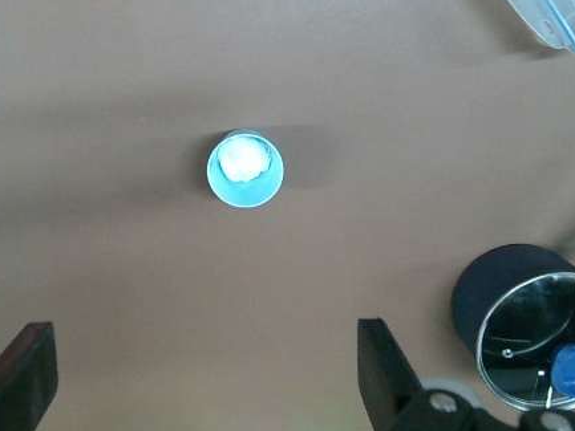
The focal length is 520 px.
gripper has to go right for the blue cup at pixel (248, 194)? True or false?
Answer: true
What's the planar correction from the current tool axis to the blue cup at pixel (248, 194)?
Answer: 2.1 centimeters to the right and 4.3 centimeters down
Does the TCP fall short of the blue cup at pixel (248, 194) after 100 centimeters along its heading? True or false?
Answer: false
